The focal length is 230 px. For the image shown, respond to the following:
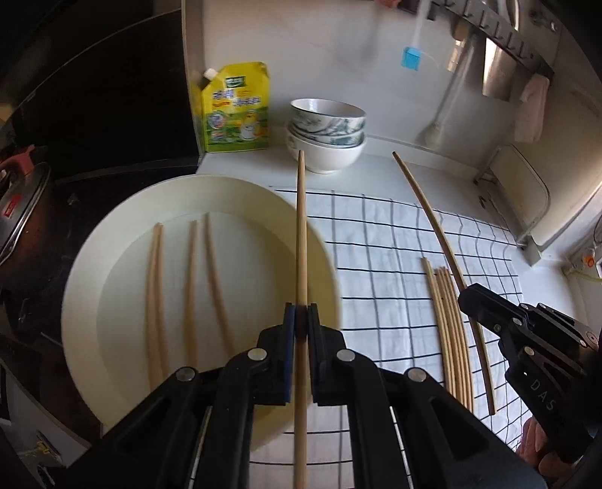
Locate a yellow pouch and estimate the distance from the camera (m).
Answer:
(235, 109), 0.356 m

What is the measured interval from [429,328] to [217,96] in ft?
1.655

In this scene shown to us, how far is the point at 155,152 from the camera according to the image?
35.3 cm

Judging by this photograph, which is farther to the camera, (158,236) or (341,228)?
(341,228)

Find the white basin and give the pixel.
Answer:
[87,271]

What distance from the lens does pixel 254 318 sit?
0.223 m

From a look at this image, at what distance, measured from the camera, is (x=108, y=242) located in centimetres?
21.3

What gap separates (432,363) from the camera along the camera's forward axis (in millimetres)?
231

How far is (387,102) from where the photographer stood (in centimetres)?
35.9

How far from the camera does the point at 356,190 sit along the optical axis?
38.4 cm

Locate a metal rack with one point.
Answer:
(523,199)

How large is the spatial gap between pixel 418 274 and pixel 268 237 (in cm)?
21.5

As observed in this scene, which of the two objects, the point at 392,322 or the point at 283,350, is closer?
the point at 283,350

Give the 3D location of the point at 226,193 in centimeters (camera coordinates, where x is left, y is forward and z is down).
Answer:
(9.0, 26.3, -7.1)

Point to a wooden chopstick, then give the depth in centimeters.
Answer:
[301,233], 15.1 centimeters

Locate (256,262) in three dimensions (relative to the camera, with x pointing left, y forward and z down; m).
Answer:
(0.050, 0.256, 0.011)

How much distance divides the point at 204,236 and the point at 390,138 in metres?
0.420

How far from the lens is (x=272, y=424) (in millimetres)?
141

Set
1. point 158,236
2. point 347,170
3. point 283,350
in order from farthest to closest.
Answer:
point 347,170 → point 158,236 → point 283,350

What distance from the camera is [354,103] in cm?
36.8

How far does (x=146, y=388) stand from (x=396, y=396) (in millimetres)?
230
